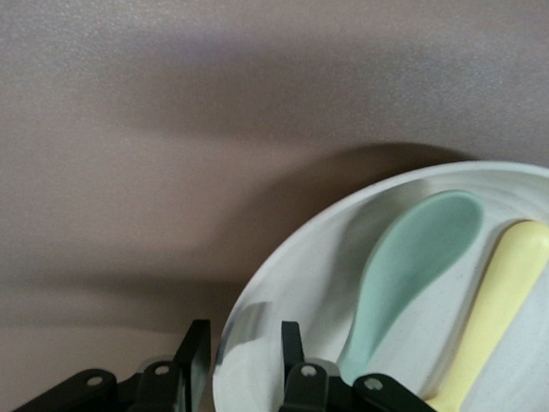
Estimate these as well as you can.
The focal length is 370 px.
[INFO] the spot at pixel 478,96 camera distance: 14.9 centimetres
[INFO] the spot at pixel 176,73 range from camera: 13.1 centimetres
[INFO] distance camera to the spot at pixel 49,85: 12.7 centimetres
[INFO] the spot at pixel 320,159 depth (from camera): 14.9 centimetres
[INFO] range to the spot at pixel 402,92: 14.4 centimetres
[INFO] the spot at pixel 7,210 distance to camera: 14.0 centimetres
